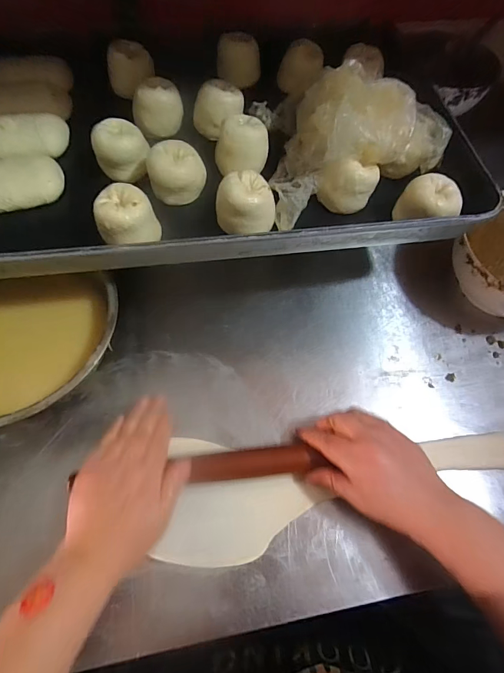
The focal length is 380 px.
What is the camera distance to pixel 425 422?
0.430 m

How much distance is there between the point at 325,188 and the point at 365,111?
81 mm

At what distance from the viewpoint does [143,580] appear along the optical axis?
345mm

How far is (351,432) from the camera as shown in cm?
35.4

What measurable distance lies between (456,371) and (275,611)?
0.329 m

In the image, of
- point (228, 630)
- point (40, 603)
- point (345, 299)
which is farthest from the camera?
point (345, 299)

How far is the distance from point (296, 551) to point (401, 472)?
0.425 ft

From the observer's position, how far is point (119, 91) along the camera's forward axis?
0.503 meters

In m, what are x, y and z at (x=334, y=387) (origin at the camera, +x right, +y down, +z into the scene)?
(0.097, 0.060, 0.445)

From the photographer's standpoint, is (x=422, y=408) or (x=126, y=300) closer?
(x=422, y=408)

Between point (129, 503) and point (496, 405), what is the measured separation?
42.2 cm

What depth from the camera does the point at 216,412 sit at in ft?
1.385

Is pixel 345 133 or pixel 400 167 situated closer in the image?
pixel 345 133

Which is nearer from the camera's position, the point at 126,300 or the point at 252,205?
the point at 252,205

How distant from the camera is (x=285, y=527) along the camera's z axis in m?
0.369

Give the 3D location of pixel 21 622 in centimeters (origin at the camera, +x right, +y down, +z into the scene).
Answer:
(-16.2, 20.1, 26.4)

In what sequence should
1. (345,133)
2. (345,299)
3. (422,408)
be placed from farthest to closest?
(345,299), (422,408), (345,133)

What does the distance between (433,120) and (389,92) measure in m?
0.076

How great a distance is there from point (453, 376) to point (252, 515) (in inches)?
11.32

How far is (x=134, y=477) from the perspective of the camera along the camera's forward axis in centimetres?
34.3

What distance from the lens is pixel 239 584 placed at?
0.347 m

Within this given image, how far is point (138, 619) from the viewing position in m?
0.334

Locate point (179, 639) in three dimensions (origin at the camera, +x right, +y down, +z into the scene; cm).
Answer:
(-6.4, 26.6, 33.0)
